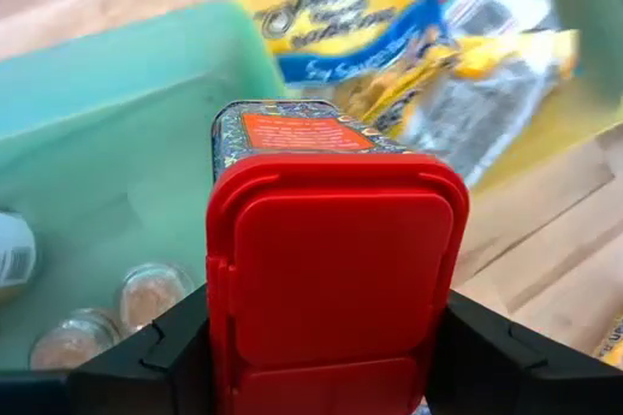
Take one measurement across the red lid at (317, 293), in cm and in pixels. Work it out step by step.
Physical span ≈ 4.4 cm
Opposite edges: (209, 293), (446, 293)
Span in the image = 446 − 209 = 237 px
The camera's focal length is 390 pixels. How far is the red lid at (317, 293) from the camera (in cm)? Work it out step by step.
Depth = focal length × physical span / span in the image = 390 × 4.4 / 237 = 7.2 cm
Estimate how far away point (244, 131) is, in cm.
8.4
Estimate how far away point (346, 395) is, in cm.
7.8
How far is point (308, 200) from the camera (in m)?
0.06
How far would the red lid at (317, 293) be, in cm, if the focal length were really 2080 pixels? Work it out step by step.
Depth = focal length × physical span / span in the image = 2080 × 4.4 / 237 = 38.6 cm
